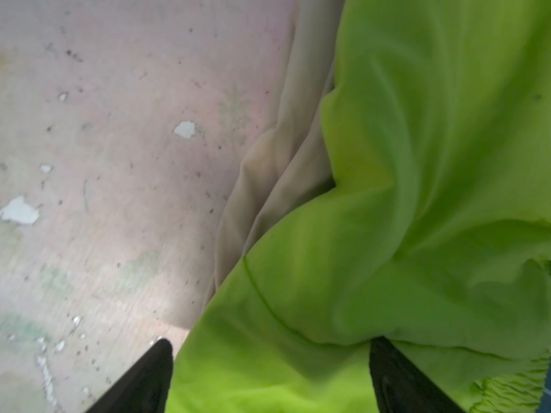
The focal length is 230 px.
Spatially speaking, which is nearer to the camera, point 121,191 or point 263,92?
point 121,191

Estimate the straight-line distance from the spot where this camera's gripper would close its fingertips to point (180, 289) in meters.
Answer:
0.077

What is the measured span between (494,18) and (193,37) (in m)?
0.138

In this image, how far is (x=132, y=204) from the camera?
13.1cm

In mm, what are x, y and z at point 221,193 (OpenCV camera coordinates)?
(-34, -7, 148)

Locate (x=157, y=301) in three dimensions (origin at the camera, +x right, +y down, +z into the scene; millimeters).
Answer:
(-74, 56, 141)

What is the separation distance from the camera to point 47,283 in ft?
0.396

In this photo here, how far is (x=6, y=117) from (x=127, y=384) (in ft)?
0.431

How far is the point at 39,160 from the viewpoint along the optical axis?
115 mm

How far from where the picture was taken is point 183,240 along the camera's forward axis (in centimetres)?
14.3

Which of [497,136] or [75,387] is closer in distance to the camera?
[497,136]

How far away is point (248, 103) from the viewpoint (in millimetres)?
148

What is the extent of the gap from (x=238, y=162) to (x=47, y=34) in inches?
4.26

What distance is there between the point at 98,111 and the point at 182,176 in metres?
0.052

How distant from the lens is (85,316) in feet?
0.422

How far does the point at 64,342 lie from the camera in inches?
4.98

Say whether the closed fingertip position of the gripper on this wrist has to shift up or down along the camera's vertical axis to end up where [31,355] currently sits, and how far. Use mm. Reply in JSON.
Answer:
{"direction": "down", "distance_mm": 24}

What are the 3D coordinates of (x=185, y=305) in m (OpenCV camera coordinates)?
(-0.059, 0.061, 0.148)

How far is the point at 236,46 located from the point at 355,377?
0.171 m

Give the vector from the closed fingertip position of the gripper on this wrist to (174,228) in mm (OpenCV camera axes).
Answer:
(-58, -40, 48)

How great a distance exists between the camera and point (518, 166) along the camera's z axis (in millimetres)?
108

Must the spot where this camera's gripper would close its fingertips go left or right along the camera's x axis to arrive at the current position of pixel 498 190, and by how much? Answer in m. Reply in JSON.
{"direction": "right", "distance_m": 0.106}

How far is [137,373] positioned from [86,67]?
13.6 cm

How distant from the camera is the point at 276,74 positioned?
0.152 meters

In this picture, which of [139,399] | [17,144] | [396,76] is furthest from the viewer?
[17,144]

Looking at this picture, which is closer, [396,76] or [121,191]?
[396,76]

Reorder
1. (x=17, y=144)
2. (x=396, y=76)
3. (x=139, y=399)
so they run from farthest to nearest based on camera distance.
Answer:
(x=17, y=144)
(x=396, y=76)
(x=139, y=399)
